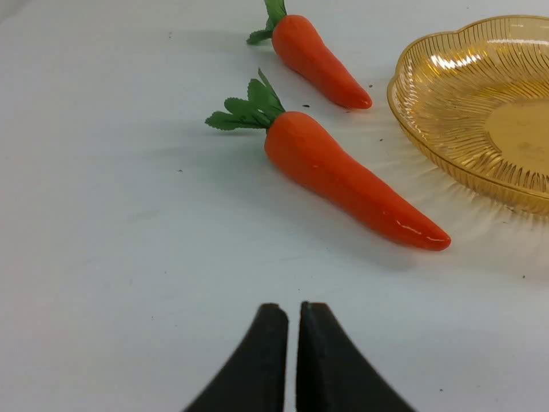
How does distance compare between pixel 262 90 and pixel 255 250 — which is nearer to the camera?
pixel 255 250

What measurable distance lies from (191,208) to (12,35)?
1.371ft

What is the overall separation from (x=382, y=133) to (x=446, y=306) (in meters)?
0.17

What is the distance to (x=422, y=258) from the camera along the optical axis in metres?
0.29

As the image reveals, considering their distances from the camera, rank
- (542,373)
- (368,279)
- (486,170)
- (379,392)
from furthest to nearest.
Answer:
(486,170) > (368,279) > (542,373) > (379,392)

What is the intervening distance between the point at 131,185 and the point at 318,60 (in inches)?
7.44

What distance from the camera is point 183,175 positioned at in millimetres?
373

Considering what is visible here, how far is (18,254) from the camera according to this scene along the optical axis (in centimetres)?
32.5

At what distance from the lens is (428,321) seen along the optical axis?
261 mm

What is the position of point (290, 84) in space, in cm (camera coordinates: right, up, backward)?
(1.5, 10.9, -46.4)

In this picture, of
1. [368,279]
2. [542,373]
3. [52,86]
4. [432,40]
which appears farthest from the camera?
[52,86]

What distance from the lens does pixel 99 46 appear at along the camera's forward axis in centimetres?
56.7

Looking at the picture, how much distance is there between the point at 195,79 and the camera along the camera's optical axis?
1.599ft

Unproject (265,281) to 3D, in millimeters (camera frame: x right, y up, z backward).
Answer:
(-5, -43, -290)

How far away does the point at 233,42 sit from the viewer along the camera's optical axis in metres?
0.54

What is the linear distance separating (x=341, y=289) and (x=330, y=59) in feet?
0.75

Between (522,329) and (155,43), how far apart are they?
1.508 ft

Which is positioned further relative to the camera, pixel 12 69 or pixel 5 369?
pixel 12 69

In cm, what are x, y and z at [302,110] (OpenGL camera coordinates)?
(2.3, 7.9, -42.8)

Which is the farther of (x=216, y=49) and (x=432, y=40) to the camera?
(x=216, y=49)

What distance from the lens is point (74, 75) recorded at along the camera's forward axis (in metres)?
0.52

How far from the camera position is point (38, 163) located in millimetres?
402

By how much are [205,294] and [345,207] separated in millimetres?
102
